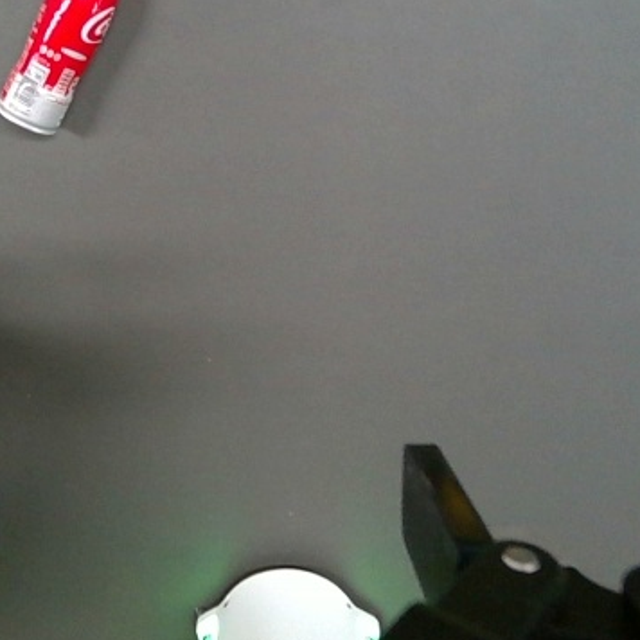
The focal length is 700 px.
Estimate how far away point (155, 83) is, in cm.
58.0
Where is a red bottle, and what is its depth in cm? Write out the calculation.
Pixel: (72, 22)
Edge pixels: (46, 2), (105, 31)
Apparent span = sqrt((105 - 46)^2 + (31 - 2)^2) = 66 px
Real span ≈ 4.9 cm
Distance = focal length * real span / apparent span = 700 * 4.9 / 66 = 52.0 cm
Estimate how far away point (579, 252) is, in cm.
60.1
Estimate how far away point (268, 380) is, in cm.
64.4
